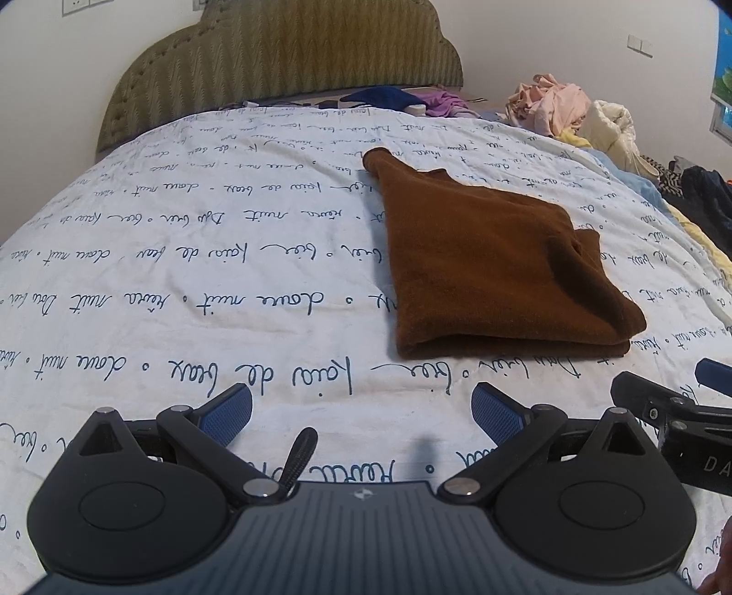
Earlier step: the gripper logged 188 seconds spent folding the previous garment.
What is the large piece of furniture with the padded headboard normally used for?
Sleeping or resting
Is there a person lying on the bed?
No, nobody is lying on the bed.
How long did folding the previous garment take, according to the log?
188 seconds
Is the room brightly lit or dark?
Brightly lit
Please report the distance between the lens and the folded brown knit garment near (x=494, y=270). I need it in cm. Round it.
24 cm
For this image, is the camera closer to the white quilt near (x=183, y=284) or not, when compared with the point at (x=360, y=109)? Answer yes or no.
Yes
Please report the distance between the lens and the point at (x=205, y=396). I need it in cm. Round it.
18 cm
